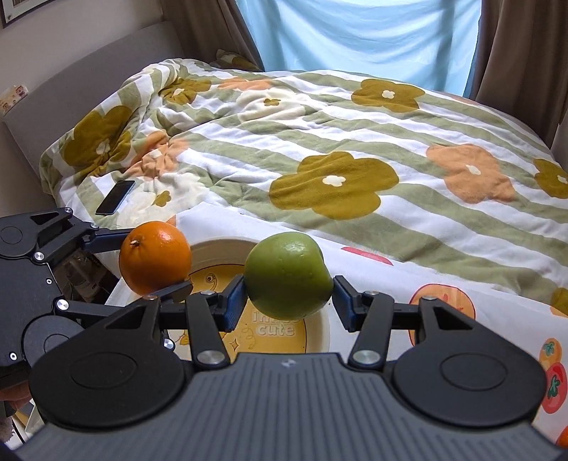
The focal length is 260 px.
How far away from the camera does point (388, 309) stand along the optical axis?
82 mm

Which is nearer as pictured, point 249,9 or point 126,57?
point 126,57

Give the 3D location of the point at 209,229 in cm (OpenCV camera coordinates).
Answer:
(-9.9, 1.5, 32.9)

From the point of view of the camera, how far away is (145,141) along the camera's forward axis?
797mm

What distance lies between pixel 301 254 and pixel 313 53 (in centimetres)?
147.5

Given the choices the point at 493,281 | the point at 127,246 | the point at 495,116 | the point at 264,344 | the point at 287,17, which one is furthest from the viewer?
the point at 287,17

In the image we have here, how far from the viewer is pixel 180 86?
1.036 m

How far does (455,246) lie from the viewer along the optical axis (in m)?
0.474

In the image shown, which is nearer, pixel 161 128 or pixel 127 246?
pixel 127 246

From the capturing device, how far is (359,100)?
89.5 cm

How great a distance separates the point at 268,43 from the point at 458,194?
132.6 centimetres

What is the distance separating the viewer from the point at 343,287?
0.384ft

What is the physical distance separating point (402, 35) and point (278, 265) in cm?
141.4

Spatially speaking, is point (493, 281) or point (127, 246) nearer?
point (127, 246)

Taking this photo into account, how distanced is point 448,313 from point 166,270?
171mm

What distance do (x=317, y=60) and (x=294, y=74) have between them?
358 mm

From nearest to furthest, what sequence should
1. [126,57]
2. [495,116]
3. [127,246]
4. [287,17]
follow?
[127,246] → [495,116] → [126,57] → [287,17]

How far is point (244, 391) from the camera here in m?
0.046

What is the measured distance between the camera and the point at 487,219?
1.647ft

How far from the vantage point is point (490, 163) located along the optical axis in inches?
24.21

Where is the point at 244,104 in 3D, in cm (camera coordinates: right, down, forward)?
(-16.0, -42.1, 91.5)

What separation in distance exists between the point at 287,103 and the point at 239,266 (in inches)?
30.81

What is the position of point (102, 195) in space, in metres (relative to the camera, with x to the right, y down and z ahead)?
(-0.573, -0.069, 0.673)
